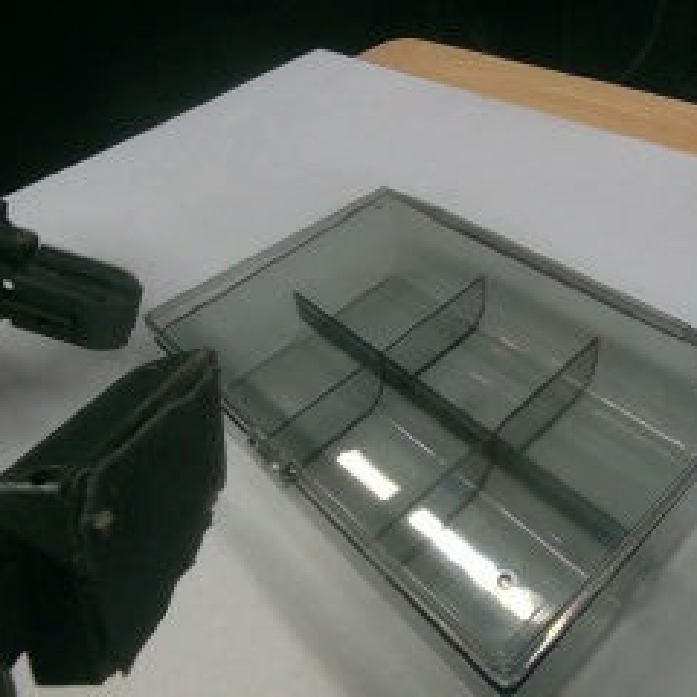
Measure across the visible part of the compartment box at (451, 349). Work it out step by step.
True span ≈ 18.5 cm
Endpoints: (323, 220), (654, 555)
Apparent span = sqrt((654 - 323)^2 + (555 - 220)^2) = 471 px
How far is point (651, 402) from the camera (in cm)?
23.4
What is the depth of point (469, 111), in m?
0.443
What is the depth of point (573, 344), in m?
0.251
